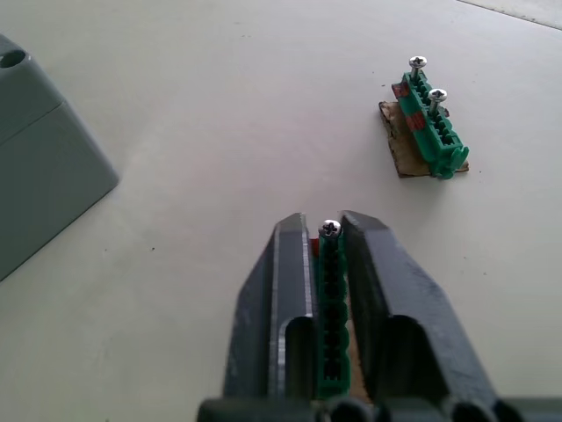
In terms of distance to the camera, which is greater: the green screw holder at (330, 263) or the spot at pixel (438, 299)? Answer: green screw holder at (330, 263)
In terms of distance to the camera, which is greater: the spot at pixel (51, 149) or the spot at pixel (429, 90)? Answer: spot at pixel (429, 90)
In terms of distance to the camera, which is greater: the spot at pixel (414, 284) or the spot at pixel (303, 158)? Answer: spot at pixel (303, 158)
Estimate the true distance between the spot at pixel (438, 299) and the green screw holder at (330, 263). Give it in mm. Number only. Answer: 39
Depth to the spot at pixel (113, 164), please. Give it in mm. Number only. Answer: 148
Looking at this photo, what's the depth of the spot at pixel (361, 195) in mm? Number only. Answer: 135
